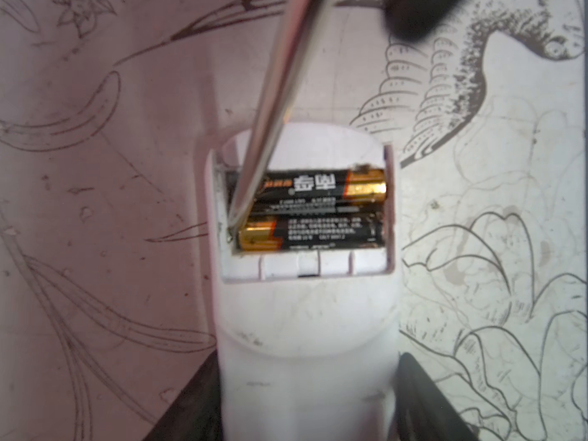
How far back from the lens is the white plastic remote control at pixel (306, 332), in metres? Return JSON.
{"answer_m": 0.080}
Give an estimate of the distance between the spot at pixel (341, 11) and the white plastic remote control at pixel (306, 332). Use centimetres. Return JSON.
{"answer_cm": 9.6}
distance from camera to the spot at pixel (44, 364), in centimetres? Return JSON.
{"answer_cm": 10.1}
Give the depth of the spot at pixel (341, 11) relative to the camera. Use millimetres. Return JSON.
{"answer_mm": 90}
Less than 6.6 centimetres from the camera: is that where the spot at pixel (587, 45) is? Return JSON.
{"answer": false}
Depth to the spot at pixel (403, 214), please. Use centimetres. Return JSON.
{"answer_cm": 9.7}
